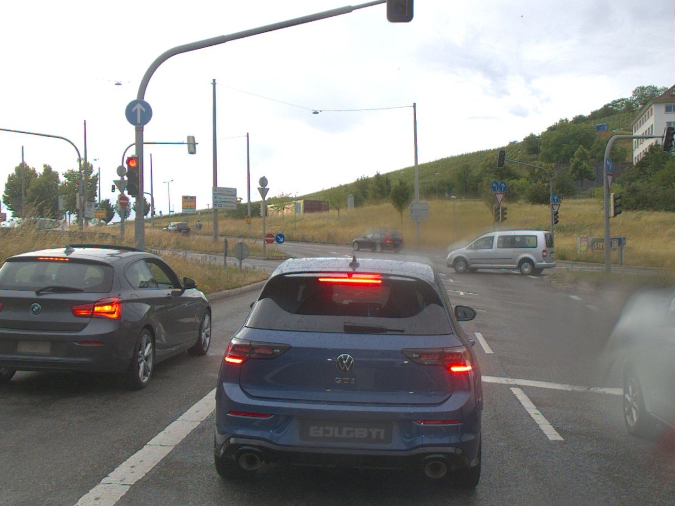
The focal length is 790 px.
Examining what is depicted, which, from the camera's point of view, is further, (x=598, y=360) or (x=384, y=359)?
(x=598, y=360)

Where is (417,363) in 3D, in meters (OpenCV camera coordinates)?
(0.47, 0.62, 4.68)

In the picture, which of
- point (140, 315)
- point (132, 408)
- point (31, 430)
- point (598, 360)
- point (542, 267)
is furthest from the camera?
point (542, 267)

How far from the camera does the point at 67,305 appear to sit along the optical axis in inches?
312

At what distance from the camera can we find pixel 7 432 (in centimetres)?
687

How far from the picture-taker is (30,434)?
21.6 feet

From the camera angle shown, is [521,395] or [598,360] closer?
[521,395]

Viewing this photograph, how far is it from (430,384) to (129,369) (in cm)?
440

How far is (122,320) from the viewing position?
805 cm

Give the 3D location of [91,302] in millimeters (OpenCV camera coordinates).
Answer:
(-2433, 467, 7937)

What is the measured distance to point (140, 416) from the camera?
7.14 m

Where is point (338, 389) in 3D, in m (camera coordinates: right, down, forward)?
(0.01, 0.76, 4.68)

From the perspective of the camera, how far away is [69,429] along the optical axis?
21.9ft

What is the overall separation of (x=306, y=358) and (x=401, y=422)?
0.66 metres

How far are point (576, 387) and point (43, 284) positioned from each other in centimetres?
603

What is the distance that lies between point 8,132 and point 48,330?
36422 millimetres

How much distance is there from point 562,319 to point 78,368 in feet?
42.6

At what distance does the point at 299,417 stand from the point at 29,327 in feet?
14.0

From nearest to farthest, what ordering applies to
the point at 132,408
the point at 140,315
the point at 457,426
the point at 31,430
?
the point at 457,426 → the point at 31,430 → the point at 132,408 → the point at 140,315

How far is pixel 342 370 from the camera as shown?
4685mm

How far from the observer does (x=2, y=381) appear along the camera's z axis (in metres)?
8.55

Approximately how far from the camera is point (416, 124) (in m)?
67.8

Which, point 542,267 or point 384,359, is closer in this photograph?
point 384,359
